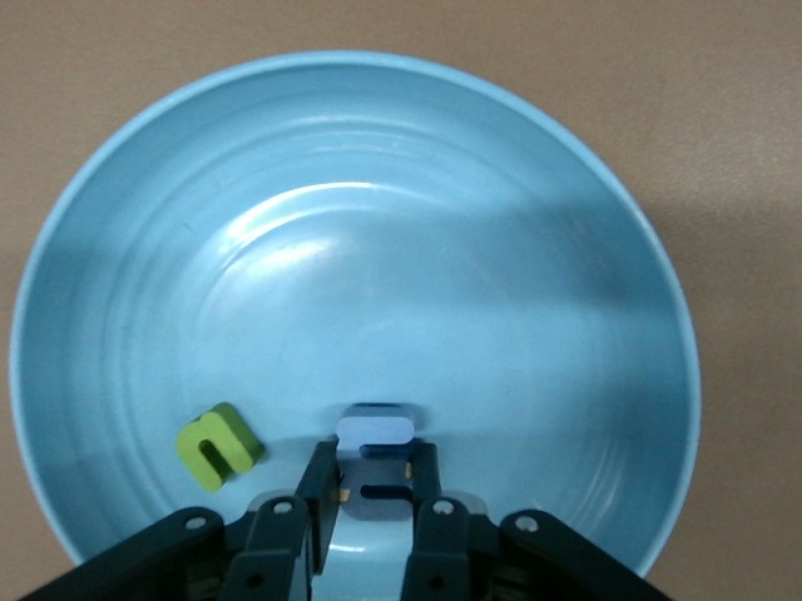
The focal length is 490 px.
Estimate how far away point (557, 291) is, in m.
0.148
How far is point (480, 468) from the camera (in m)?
0.163
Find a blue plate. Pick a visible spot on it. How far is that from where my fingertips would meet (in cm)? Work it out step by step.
Where the fingertips would meet: at (374, 489), depth ≈ 16.4 cm
Blue plate: at (318, 232), depth ≈ 15.3 cm
Ahead = object depth - fingertip depth = 15.3 - 16.4 = -1.1 cm
Right of the fingertips ≈ -1.7 cm
Down from the fingertips ≈ -8.5 cm
Distance = √(ahead² + right² + down²) = √((-1.1)² + (-1.7)² + (-8.5)²) = 8.7 cm
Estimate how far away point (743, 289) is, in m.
0.152
